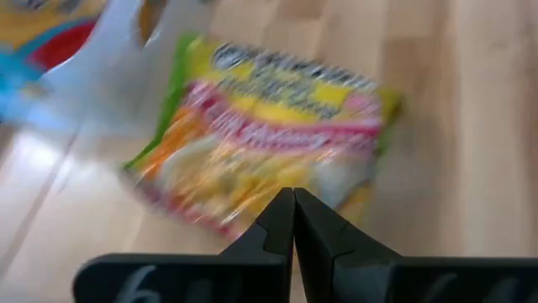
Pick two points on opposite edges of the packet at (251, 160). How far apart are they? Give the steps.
Actual span ≈ 10.4 cm
Edge pixels: (222, 235), (294, 56)
Span in pixels = sqrt((294 - 222)^2 + (235 - 56)^2) = 193 px
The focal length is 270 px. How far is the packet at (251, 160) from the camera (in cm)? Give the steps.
Distance = focal length * actual span / span in pixels = 270 * 10.4 / 193 = 14.5 cm
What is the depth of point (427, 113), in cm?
15.7
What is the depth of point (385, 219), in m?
0.140
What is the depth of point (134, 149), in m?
0.196
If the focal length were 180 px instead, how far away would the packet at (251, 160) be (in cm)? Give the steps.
Distance = focal length * actual span / span in pixels = 180 * 10.4 / 193 = 9.7 cm
